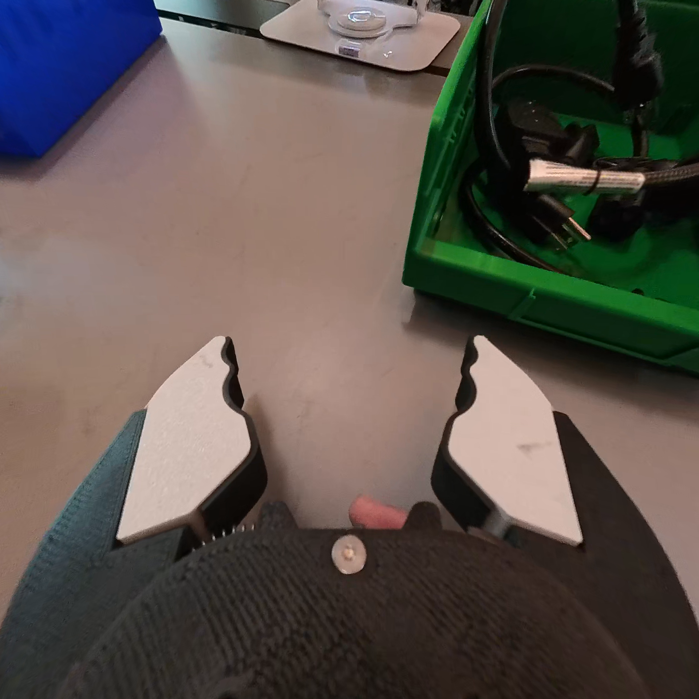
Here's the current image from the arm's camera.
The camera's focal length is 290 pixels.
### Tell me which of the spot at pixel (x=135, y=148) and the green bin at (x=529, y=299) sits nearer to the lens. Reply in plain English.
The green bin at (x=529, y=299) is closest.

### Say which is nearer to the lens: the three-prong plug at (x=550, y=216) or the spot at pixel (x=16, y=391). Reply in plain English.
The spot at pixel (x=16, y=391), it seems.

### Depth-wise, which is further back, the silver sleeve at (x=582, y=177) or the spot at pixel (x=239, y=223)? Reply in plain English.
It's the spot at pixel (x=239, y=223).

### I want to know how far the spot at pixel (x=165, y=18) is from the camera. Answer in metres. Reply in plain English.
Maybe 0.392 m.

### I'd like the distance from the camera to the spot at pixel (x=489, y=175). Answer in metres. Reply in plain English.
Around 0.205 m.

